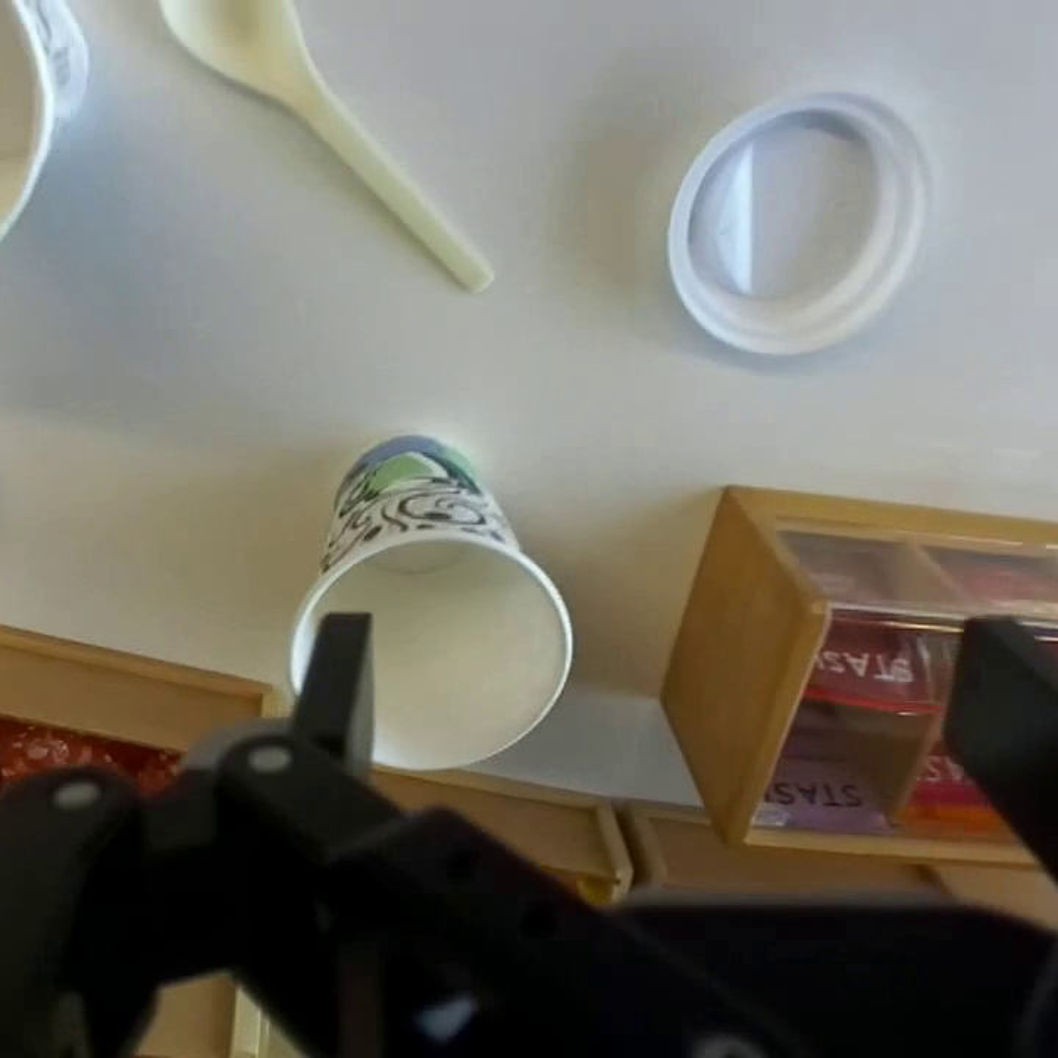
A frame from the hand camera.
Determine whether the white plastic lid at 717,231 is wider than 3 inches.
Yes
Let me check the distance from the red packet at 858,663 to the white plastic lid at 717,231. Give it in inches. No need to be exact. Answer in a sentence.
Measured in 3D, the distance from the red packet at 858,663 to the white plastic lid at 717,231 is 7 inches.
